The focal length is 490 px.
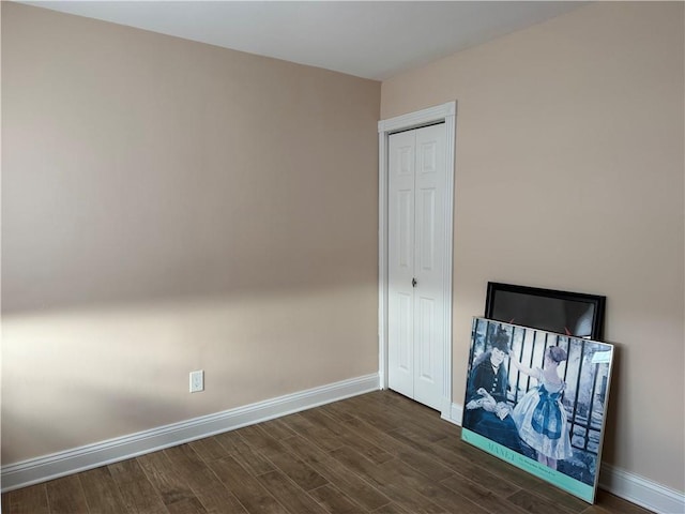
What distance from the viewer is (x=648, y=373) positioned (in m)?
2.33

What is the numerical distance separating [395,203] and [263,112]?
46.5 inches

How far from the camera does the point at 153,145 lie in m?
2.83

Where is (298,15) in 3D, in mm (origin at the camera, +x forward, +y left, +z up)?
(2549, 231, 1256)

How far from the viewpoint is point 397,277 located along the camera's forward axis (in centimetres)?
376

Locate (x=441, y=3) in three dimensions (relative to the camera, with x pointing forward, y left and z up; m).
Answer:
(2.42, -0.49, 1.25)

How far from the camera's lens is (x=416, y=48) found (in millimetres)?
3055

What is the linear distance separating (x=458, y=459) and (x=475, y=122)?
203cm

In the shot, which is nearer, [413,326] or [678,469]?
[678,469]

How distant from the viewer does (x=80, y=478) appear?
2635 millimetres

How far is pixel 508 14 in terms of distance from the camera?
256 centimetres

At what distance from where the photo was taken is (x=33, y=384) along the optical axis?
258 cm

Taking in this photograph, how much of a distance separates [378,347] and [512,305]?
1.34 metres

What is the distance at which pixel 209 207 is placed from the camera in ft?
9.99

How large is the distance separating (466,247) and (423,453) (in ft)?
4.23

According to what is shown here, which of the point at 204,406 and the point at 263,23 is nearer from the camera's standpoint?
the point at 263,23

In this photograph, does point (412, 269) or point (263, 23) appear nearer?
point (263, 23)

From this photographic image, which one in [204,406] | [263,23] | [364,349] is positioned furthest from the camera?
[364,349]

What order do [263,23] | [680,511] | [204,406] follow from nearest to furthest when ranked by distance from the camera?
[680,511], [263,23], [204,406]

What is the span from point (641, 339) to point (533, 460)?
84 cm

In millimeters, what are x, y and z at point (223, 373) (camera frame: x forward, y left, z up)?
(3189, 777, -756)

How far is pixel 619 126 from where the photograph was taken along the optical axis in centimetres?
237

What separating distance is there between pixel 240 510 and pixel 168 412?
90 cm
